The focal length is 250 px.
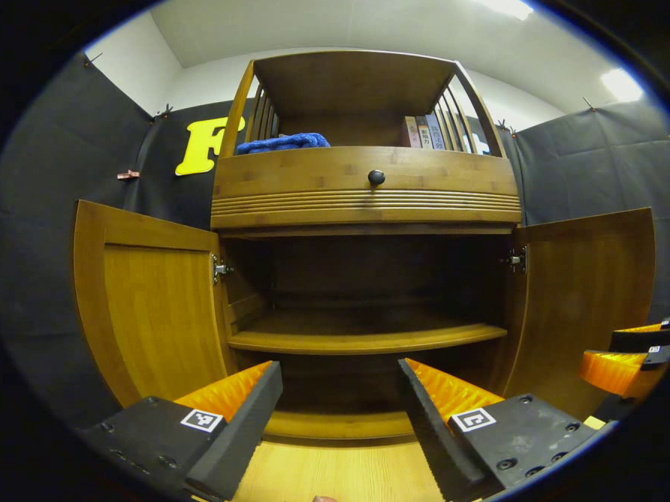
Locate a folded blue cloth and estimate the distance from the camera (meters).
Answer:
(283, 142), 0.434 meters

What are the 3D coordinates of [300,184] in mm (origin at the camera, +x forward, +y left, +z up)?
(372, 56, 121)

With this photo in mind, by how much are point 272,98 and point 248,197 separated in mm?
585

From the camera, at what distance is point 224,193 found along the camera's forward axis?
378 mm

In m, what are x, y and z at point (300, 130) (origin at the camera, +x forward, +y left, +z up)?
(0.794, 0.131, 0.516)

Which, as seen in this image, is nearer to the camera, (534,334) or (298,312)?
(534,334)

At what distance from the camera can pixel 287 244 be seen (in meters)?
0.736

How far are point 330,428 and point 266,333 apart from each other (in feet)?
1.090

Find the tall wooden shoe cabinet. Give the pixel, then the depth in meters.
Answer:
(366,194), 0.364 meters

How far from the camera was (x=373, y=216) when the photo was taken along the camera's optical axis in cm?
36.1

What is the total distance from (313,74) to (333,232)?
1.984 feet

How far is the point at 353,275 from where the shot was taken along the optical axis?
738mm

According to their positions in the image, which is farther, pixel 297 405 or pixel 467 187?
pixel 297 405

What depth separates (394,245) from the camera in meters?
0.729

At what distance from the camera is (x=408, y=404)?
0.100 meters

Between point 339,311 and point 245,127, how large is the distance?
93.2cm

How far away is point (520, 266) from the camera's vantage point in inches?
12.73

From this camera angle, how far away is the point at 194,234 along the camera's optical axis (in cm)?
30.3

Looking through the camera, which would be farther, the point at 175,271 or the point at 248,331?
the point at 248,331
